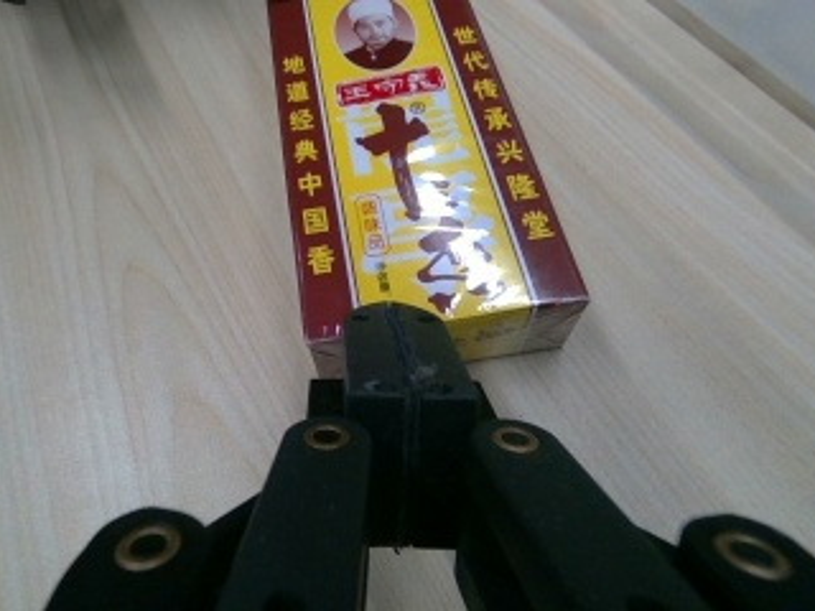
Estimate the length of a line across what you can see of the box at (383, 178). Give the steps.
Physical size ≈ 5.6 cm
Endpoints: (289, 190), (532, 160)
Apparent size = √((532 − 289)² + (190 − 160)²) = 245 px
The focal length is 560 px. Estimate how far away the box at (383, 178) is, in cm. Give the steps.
Distance = focal length × physical size / apparent size = 560 × 5.6 / 245 = 12.8 cm
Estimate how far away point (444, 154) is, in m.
0.131
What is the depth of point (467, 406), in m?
0.073
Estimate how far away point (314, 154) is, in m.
0.135
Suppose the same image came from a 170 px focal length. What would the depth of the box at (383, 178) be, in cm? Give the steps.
Distance = focal length × physical size / apparent size = 170 × 5.6 / 245 = 3.9 cm
